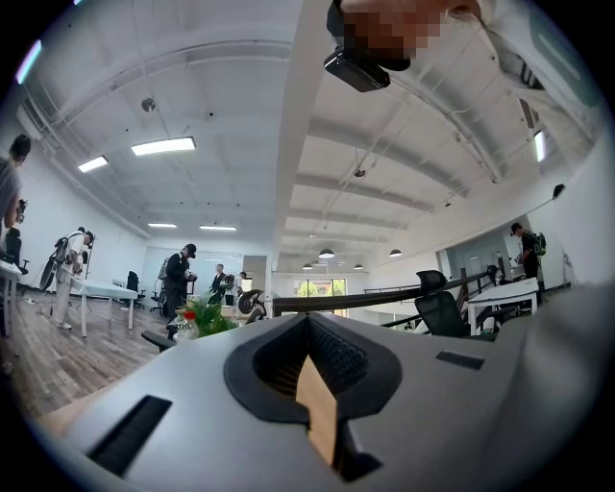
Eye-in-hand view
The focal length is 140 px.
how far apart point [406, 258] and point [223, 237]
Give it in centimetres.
About 805.2 centimetres

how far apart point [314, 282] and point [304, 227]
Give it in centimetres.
About 243.2 centimetres

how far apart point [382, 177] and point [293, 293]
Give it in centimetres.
About 534.4 centimetres

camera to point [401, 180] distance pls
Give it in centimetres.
About 356.2 centimetres

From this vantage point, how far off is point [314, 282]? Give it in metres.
About 6.215 metres

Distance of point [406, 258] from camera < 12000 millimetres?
Yes

